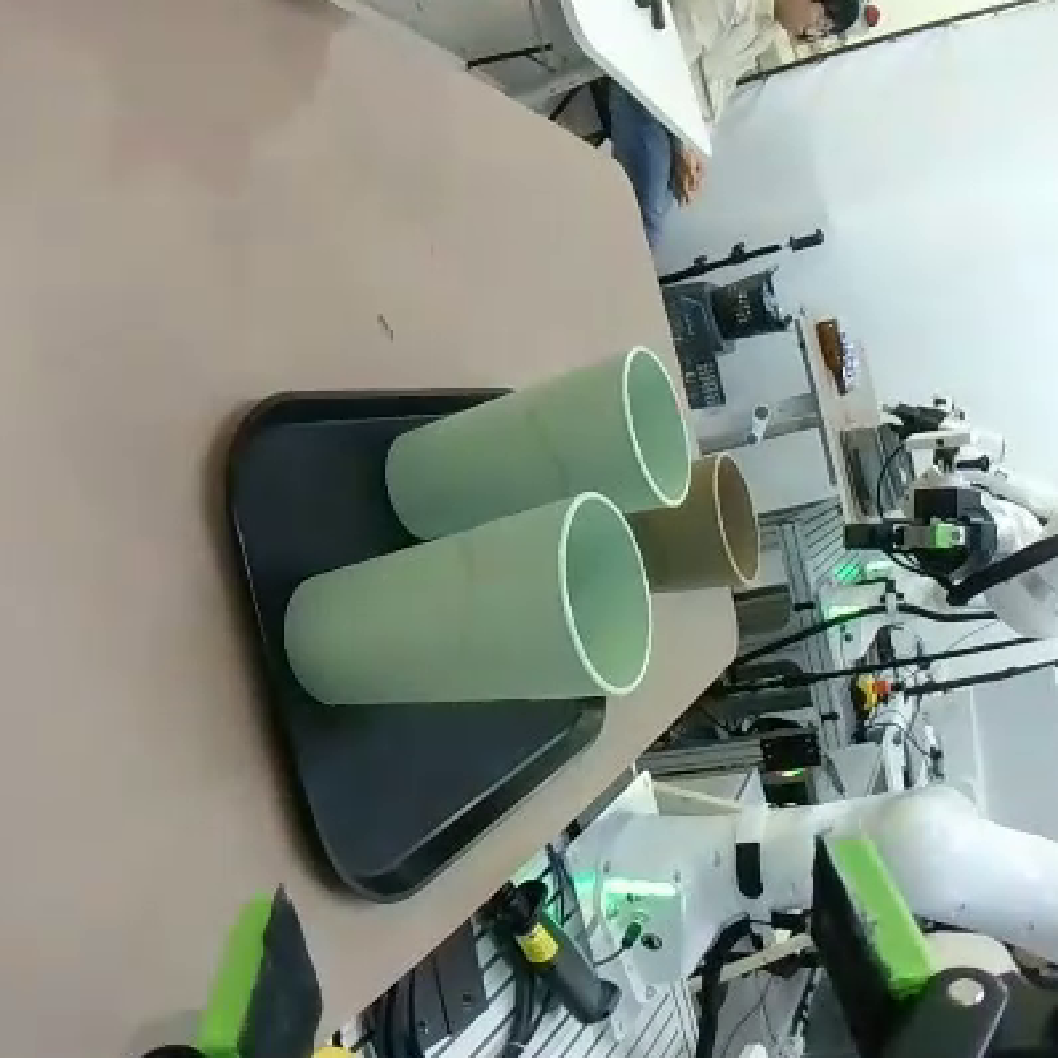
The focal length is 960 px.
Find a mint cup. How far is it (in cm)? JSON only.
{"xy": [471, 607], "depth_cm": 38.7}
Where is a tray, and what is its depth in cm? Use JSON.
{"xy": [315, 461], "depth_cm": 47.3}
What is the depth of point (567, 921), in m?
0.873
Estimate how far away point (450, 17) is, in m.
2.528
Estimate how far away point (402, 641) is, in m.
0.407
